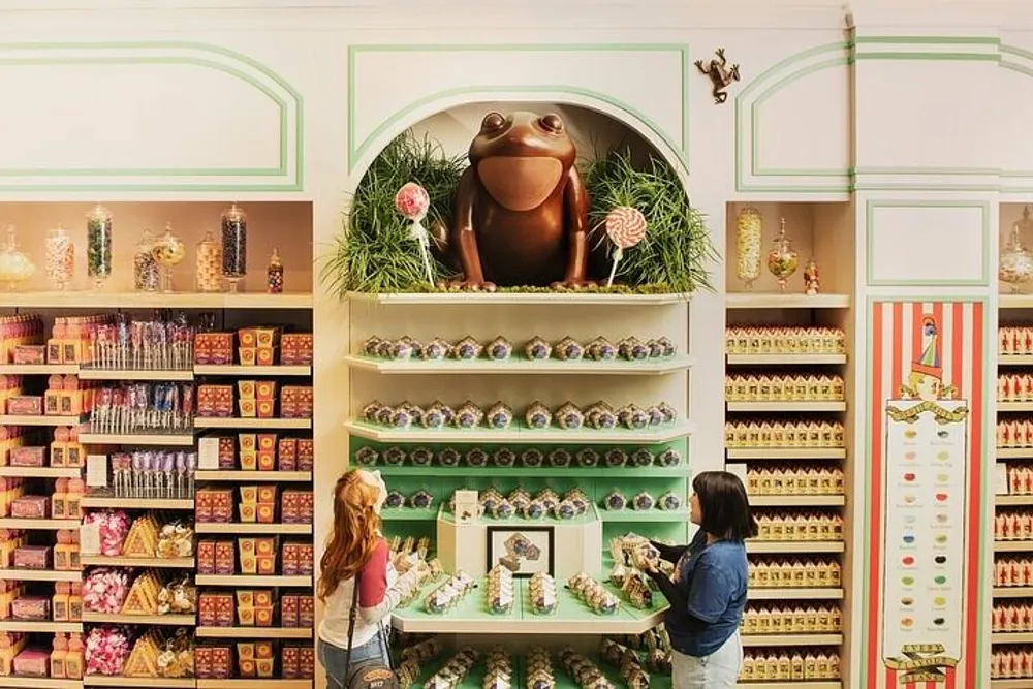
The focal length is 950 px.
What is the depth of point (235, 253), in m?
4.059
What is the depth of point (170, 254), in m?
4.152
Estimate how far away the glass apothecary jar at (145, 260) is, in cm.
416.0
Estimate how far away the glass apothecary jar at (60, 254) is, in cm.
418.4
